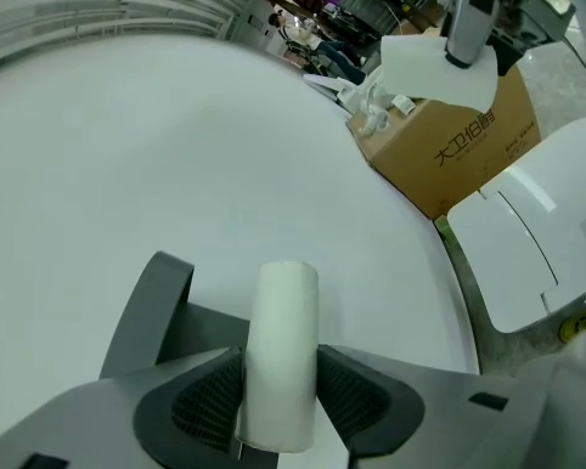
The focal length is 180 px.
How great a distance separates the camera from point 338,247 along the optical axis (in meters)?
0.33

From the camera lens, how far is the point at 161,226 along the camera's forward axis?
174 millimetres

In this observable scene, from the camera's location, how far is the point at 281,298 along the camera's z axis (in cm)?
10.0

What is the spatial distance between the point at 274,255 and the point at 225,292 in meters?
0.08

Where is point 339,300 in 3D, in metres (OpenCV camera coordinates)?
(0.070, 0.097, 0.256)

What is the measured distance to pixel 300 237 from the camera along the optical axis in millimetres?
285

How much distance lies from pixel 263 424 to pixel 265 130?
1.761ft

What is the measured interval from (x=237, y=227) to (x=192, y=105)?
36.7 cm

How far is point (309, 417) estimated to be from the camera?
68mm

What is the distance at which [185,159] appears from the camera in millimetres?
250

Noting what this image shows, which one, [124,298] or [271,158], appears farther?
[271,158]

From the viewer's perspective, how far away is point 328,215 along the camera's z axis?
367mm

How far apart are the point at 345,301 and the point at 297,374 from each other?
0.664 feet

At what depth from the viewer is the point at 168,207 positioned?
19.2 cm

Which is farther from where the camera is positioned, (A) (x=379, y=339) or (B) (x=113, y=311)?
(A) (x=379, y=339)

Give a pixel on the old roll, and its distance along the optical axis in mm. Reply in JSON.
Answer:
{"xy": [283, 339], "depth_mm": 88}

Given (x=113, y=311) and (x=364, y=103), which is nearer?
(x=113, y=311)

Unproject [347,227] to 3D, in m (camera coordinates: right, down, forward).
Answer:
(0.113, -0.015, 0.381)
